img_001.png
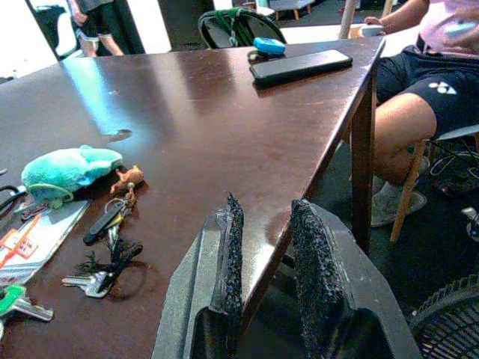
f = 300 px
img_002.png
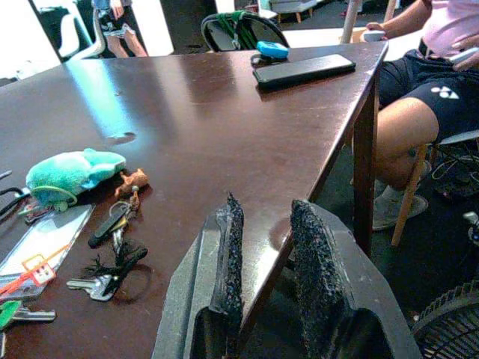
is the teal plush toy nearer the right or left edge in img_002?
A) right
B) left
B
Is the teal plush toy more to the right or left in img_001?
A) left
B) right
A
